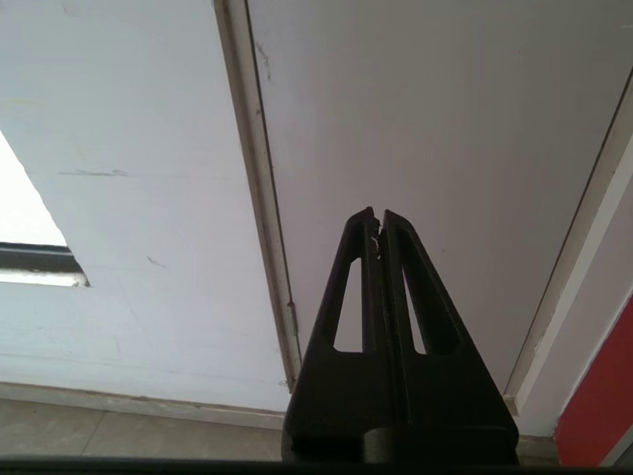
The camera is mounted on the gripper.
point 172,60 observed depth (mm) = 623
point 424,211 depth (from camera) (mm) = 737
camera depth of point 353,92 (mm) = 633
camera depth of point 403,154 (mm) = 677
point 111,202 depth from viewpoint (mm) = 808
